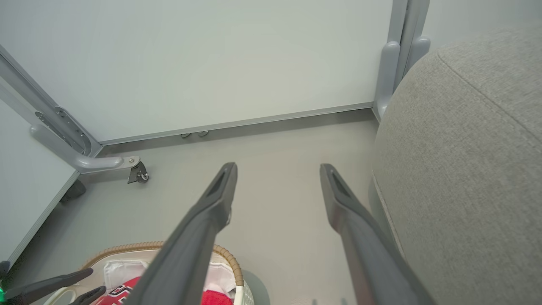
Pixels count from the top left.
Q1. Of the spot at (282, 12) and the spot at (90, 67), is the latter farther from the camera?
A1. yes

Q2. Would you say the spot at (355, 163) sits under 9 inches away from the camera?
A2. no

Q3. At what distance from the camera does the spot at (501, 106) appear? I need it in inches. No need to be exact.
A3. The camera sees the spot at (501, 106) at a depth of 6 inches.

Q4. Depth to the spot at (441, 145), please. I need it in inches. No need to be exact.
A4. The spot at (441, 145) lies at roughly 8 inches from the camera.

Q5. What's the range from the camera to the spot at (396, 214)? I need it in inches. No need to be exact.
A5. Relative to the camera, the spot at (396, 214) sits at a depth of 11 inches.

